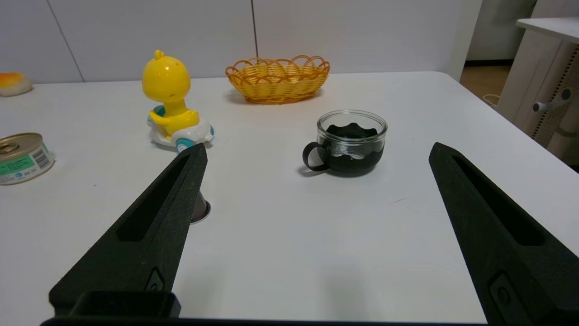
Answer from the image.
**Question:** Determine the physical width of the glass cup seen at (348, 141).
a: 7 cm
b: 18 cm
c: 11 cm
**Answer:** a: 7 cm

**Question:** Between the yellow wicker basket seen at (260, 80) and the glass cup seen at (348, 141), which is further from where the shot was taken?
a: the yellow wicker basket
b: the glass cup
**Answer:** a: the yellow wicker basket

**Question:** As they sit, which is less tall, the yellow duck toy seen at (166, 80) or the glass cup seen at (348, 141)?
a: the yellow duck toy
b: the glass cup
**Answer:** b: the glass cup

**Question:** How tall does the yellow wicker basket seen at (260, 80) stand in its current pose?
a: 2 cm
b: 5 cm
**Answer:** b: 5 cm

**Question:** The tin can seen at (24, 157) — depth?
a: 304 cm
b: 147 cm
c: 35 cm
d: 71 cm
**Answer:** c: 35 cm

